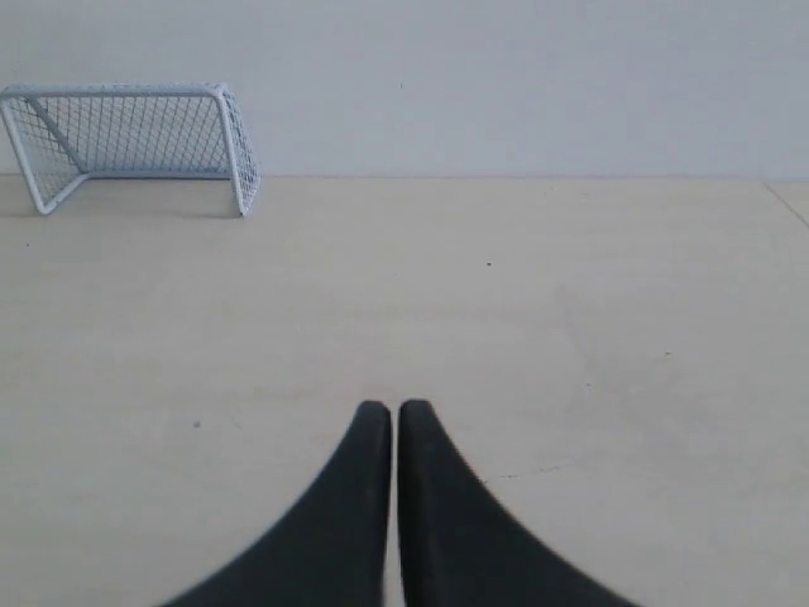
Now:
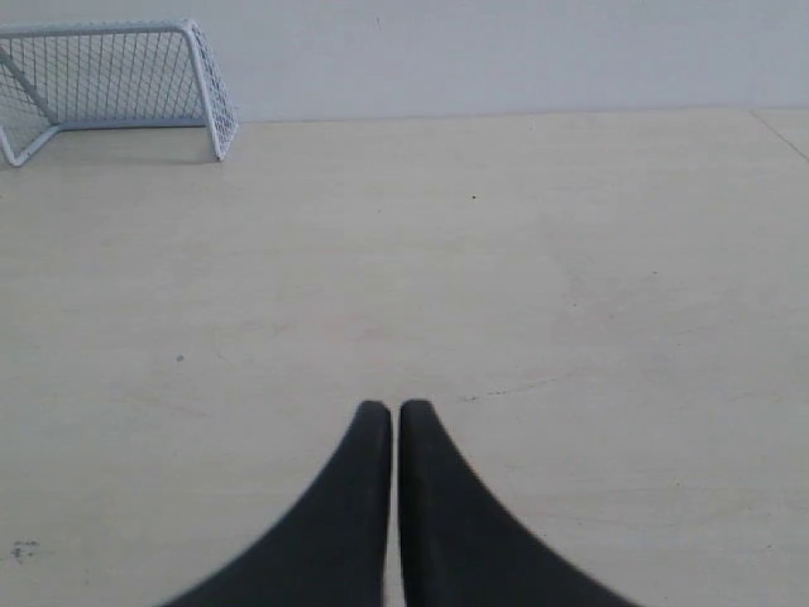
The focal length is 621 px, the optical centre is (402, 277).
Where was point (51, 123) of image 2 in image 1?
[80, 171]
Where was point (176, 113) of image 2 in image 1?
[201, 166]
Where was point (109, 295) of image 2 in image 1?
[130, 354]
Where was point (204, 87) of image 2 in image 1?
[230, 145]
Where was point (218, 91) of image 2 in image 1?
[243, 149]
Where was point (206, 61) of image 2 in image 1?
[234, 123]
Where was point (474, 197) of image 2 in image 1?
[489, 265]
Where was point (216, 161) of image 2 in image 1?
[239, 216]
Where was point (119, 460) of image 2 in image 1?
[134, 533]
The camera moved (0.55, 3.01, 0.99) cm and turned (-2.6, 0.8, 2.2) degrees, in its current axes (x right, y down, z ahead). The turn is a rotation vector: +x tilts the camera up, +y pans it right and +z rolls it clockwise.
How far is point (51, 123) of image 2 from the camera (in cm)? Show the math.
In image 1: (80, 171)
Lens distortion: small
With the camera's turn undone = (80, 171) rotated by (2.6, -0.8, -2.2) degrees = (62, 154)
Parallax in y = 154 - 123 = 31 px
Pixels from centre = 154 - 277 = -123 px
Depth = (focal length * move down - pixels from centre * move ahead) / parallax = (621 * 3.01 - (-123) * 0.99) / 31 = (1869.21 - (-121.77)) / 31 = 1990.98 / 31 = 64.2 cm
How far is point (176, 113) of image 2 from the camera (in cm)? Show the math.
In image 1: (201, 166)
Lens distortion: small
With the camera's turn undone = (201, 166) rotated by (2.6, -0.8, -2.2) degrees = (185, 144)
Parallax in y = 144 - 113 = 31 px
Pixels from centre = 144 - 277 = -133 px
Depth = (focal length * move down - pixels from centre * move ahead) / parallax = (621 * 3.01 - (-133) * 0.99) / 31 = (1869.21 - (-131.67)) / 31 = 2000.88 / 31 = 64.5 cm
